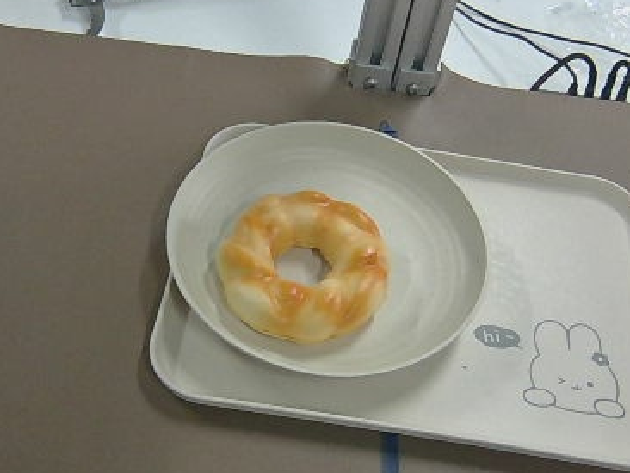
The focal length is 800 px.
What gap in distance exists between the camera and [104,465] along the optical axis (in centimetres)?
41.2

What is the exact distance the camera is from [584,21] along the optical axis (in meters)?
0.908

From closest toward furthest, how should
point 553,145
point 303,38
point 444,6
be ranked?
point 444,6, point 553,145, point 303,38

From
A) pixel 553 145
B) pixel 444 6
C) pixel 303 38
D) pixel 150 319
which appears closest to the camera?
pixel 150 319

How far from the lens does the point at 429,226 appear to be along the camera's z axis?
532 mm

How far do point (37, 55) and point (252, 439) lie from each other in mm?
353

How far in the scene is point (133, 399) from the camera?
438 mm

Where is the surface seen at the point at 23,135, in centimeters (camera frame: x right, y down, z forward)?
(-20.3, -7.1, 55.6)

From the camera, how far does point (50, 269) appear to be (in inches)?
19.17

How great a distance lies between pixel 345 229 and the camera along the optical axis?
1.605 ft

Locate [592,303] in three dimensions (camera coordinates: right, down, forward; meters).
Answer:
(0.178, 0.043, 0.517)

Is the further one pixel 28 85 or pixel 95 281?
pixel 28 85

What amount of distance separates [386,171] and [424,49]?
107mm

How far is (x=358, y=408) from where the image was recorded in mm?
447

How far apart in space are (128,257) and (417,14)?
0.865 ft

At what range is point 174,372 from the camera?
0.448 metres

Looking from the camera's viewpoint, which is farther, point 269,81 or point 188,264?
point 269,81

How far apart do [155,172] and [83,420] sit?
18.8 centimetres

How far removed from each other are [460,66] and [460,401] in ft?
1.530

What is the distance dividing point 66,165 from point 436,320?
0.268 meters

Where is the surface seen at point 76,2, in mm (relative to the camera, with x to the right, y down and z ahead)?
(-242, -237, 817)

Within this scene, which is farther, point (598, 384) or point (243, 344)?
point (598, 384)

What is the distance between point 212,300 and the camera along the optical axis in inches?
18.46
